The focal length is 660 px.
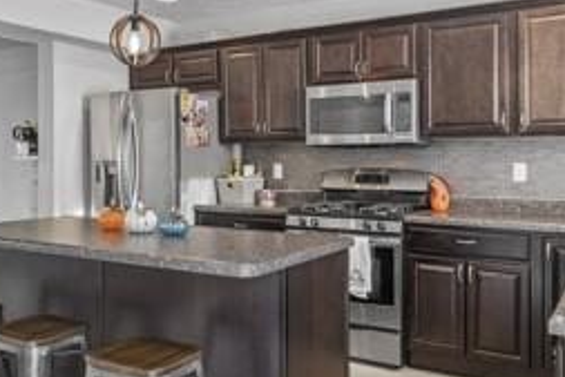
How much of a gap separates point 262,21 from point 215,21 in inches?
17.8

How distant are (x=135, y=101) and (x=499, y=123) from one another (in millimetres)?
2617

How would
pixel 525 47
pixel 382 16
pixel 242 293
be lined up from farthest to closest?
1. pixel 382 16
2. pixel 525 47
3. pixel 242 293

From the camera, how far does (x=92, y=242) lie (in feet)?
8.72

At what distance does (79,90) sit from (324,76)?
2.09 meters

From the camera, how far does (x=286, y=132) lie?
497 cm

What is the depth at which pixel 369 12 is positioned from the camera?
16.5 ft

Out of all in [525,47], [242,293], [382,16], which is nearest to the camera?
[242,293]

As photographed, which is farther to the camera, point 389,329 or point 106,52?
point 106,52

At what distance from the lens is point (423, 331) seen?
4.13 meters

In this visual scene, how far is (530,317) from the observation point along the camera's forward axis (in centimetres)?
382

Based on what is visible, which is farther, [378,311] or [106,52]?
[106,52]

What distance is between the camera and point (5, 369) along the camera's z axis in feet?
9.79

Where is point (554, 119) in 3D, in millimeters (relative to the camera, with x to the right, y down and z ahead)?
(1582, -414, 4088)

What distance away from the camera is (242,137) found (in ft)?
16.9

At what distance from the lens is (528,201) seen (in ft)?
14.8

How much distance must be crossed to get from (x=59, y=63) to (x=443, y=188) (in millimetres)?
3087

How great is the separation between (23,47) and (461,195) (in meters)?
4.72

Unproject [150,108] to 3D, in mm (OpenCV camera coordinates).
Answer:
(-1035, -627, 5008)

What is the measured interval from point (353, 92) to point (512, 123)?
3.39 ft

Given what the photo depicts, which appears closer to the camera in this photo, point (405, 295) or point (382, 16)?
point (405, 295)

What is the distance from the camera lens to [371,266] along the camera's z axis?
4.14 meters

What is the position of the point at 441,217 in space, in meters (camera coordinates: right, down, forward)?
(0.92, 0.17, 4.07)
